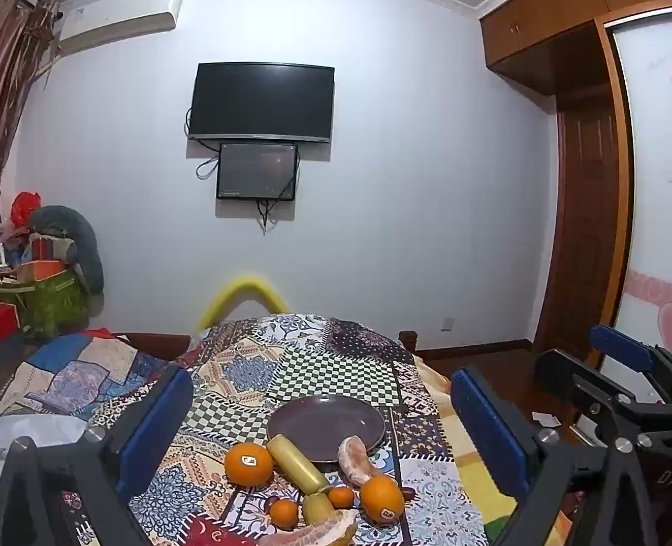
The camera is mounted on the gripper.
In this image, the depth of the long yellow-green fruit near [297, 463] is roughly 14.0 in.
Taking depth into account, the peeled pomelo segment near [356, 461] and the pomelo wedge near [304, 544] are 6.2 in apart.
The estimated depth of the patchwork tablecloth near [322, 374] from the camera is 26.7 in.
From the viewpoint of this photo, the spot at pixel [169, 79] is 50.3 in away.
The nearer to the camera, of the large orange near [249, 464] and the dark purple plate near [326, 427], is the large orange.
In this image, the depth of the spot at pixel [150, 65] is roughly 48.2 in.
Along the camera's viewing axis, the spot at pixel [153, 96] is 50.4 in out.
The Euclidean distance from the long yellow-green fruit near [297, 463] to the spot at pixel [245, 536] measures 5.0 in.
